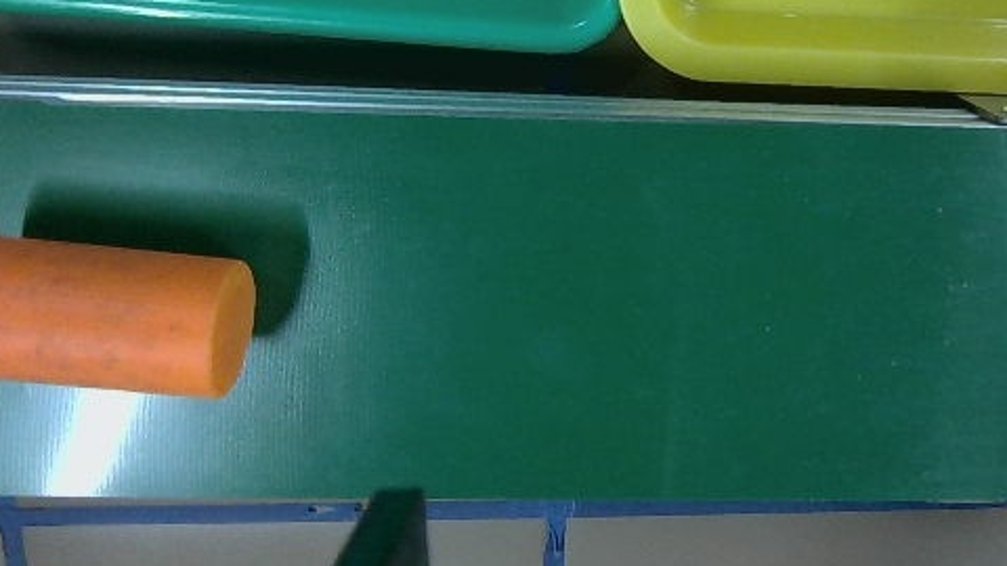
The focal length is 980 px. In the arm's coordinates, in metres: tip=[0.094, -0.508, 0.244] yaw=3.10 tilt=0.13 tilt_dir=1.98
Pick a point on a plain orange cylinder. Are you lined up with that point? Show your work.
Plain orange cylinder: at (78, 315)
Spot straight below the gripper: (649, 205)
Error right in the image ≈ -0.178 m
Error up in the image ≈ -0.018 m
Image right, in the arm's axes = (cos(yaw), sin(yaw)) = (cos(3.10), sin(3.10)) = (-0.999, 0.042)
Image up, in the arm's axes = (-sin(yaw), cos(yaw)) = (-0.042, -0.999)
Move = error right × image right + error up × image up = -0.178 × (-0.999, 0.042) + (-0.018) × (-0.042, -0.999) = (0.179, 0.011) m
Goal = tip + move = (0.094, -0.508) + (0.179, 0.011) = (0.273, -0.497) m
Distance to move = √(0.179² + 0.011²) = 0.179 m
Lined up (within 0.02 m)? 0.179 ≥ 0.02, so no
